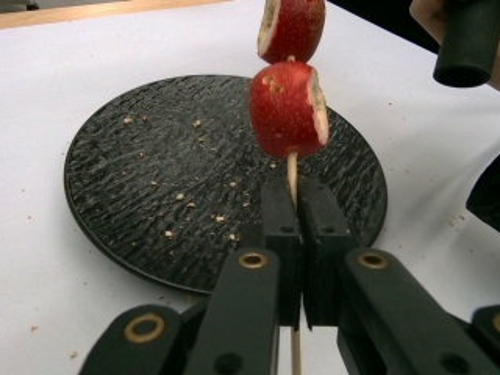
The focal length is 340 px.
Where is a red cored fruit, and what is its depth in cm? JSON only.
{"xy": [286, 97], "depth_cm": 9.1}
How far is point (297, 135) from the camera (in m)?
0.094
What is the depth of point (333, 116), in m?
0.281
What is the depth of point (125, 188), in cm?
20.5
